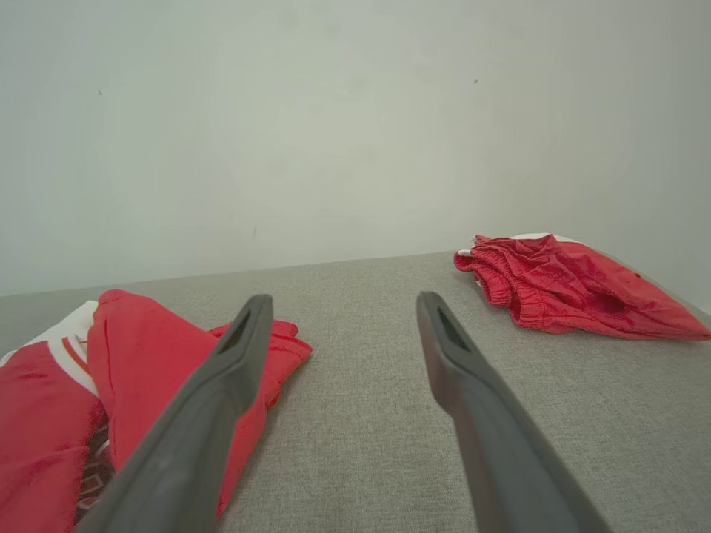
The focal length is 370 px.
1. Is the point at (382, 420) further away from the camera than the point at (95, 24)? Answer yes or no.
no
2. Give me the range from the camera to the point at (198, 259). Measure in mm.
Depth: 648 millimetres.
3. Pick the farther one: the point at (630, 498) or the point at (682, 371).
The point at (682, 371), it's more distant.
